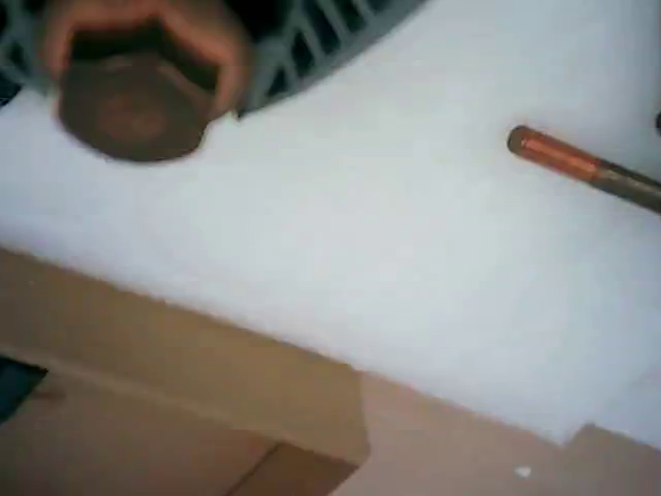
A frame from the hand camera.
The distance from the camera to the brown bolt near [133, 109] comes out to 6.5 cm.
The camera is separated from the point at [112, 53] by 6.2 cm.
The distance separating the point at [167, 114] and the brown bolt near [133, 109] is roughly 0.4 cm.
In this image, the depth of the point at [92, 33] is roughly 6.2 cm.
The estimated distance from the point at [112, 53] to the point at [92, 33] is 0.4 cm.
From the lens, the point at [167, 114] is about 6.7 cm away.
